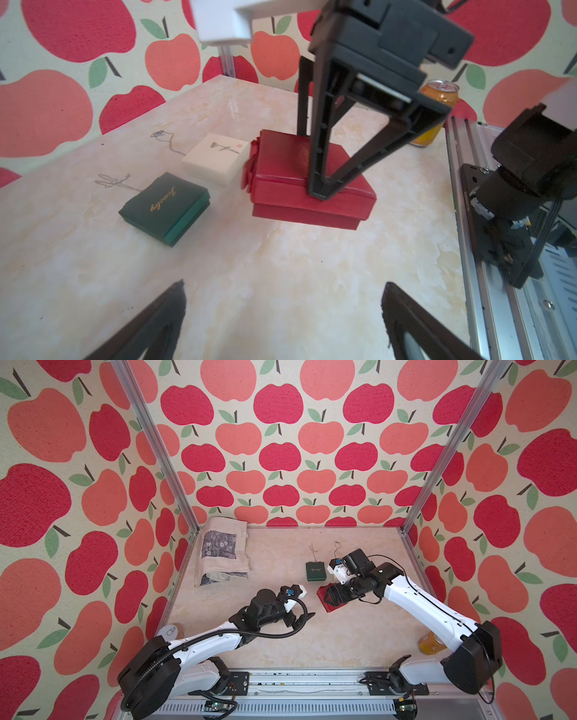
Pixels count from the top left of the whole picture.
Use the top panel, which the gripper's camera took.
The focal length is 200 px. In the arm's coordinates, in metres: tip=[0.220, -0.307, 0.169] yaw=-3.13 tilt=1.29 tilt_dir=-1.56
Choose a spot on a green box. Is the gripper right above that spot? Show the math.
Green box: at (162, 205)
Going straight down, the gripper lands at: (285, 352)
Error right in the image ≈ -0.170 m
Error up in the image ≈ 0.145 m
Image right, in the arm's axes = (cos(yaw), sin(yaw)) = (cos(-3.13), sin(-3.13)) = (-1.000, -0.012)
Image up, in the arm's axes = (-sin(yaw), cos(yaw)) = (0.012, -1.000)
Move = error right × image right + error up × image up = -0.170 × (-1.000, -0.012) + 0.145 × (0.012, -1.000) = (0.172, -0.143) m
New position = tip + move = (0.220, -0.307) + (0.172, -0.143) = (0.392, -0.450) m
Length of the move = √(0.172² + (-0.143)²) = 0.224 m
Lined up (within 0.02 m)? 0.224 ≥ 0.02, so no
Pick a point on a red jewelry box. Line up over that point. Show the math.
Red jewelry box: at (281, 168)
Going straight down, the gripper lands at: (285, 352)
Error right in the image ≈ -0.002 m
Error up in the image ≈ 0.067 m
Image right, in the arm's axes = (cos(yaw), sin(yaw)) = (cos(-3.13), sin(-3.13)) = (-1.000, -0.012)
Image up, in the arm's axes = (-sin(yaw), cos(yaw)) = (0.012, -1.000)
Move = error right × image right + error up × image up = -0.002 × (-1.000, -0.012) + 0.067 × (0.012, -1.000) = (0.003, -0.067) m
New position = tip + move = (0.220, -0.307) + (0.003, -0.067) = (0.223, -0.374) m
Length of the move = √(0.003² + (-0.067)²) = 0.067 m
Lined up before moving (within 0.02 m)? 0.067 ≥ 0.02, so no
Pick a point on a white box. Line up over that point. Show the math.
White box: at (215, 156)
Going straight down, the gripper lands at: (285, 352)
Error right in the image ≈ -0.122 m
Error up in the image ≈ 0.248 m
Image right, in the arm's axes = (cos(yaw), sin(yaw)) = (cos(-3.13), sin(-3.13)) = (-1.000, -0.012)
Image up, in the arm's axes = (-sin(yaw), cos(yaw)) = (0.012, -1.000)
Move = error right × image right + error up × image up = -0.122 × (-1.000, -0.012) + 0.248 × (0.012, -1.000) = (0.125, -0.247) m
New position = tip + move = (0.220, -0.307) + (0.125, -0.247) = (0.345, -0.554) m
Length of the move = √(0.125² + (-0.247)²) = 0.277 m
Lined up before moving (within 0.02 m)? 0.277 ≥ 0.02, so no
